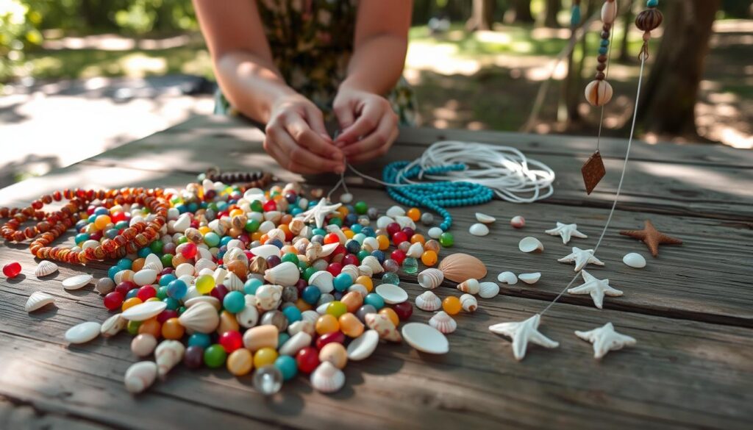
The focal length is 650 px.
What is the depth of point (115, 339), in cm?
47.2
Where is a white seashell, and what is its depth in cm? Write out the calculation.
Pixel: (145, 310)
Edges: (122, 315), (166, 304)
Size in pixels = sqrt((166 - 122)**2 + (315 - 304)**2) = 45 px
Actual size ~ 3.4 cm
Distance = focal length * actual size / size in pixels = 650 * 3.4 / 45 = 49.1 cm
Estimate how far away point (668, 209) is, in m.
0.666
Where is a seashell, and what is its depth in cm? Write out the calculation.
Pixel: (462, 267)
Edges: (439, 266), (485, 270)
Size in pixels = sqrt((485 - 439)**2 + (270 - 266)**2) = 46 px
Actual size ~ 3.9 cm
Distance = focal length * actual size / size in pixels = 650 * 3.9 / 46 = 55.1 cm
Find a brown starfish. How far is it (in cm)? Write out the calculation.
Pixel: (651, 237)
Edges: (621, 231), (682, 243)
Size in pixels = sqrt((682 - 621)**2 + (243 - 231)**2) = 62 px
Actual size ~ 5.6 cm
Distance = focal length * actual size / size in pixels = 650 * 5.6 / 62 = 58.7 cm
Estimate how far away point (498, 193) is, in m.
0.717
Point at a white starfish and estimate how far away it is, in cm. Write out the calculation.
Pixel: (523, 335)
Edges: (489, 328), (559, 342)
Size in pixels = sqrt((559 - 489)**2 + (342 - 328)**2) = 71 px
Actual size ~ 5.1 cm
Distance = focal length * actual size / size in pixels = 650 * 5.1 / 71 = 46.7 cm
